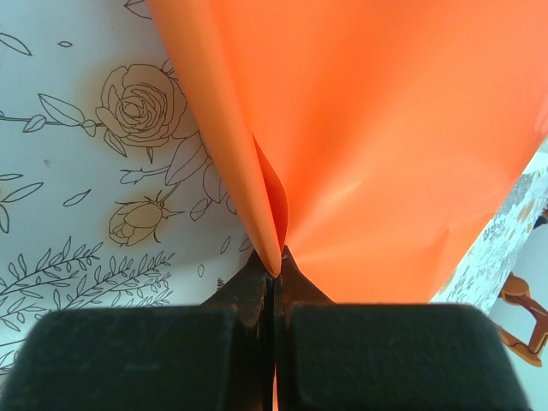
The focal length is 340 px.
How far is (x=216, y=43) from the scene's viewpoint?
10.1 cm

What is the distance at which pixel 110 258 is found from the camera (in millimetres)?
118

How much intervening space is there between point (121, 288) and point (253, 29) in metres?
0.105

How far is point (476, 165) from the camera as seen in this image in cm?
22.5

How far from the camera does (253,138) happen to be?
0.411 ft

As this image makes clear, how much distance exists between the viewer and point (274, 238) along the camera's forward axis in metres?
0.121

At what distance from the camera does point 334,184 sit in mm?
157

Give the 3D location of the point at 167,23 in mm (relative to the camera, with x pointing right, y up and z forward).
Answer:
(-29, 52, 94)

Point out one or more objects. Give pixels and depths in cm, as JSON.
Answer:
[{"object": "paper", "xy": [385, 128], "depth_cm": 16.5}]

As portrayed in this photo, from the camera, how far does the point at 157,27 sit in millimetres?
98

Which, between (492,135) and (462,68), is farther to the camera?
(492,135)

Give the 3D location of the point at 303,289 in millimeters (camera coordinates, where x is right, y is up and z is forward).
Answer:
(9, -22, 90)

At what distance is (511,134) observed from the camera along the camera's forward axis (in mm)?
232

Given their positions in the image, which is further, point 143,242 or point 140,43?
point 143,242

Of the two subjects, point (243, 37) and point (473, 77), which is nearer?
point (243, 37)

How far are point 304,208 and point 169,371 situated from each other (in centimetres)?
12.4

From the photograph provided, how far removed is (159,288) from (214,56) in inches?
3.60

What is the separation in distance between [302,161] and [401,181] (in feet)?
0.240
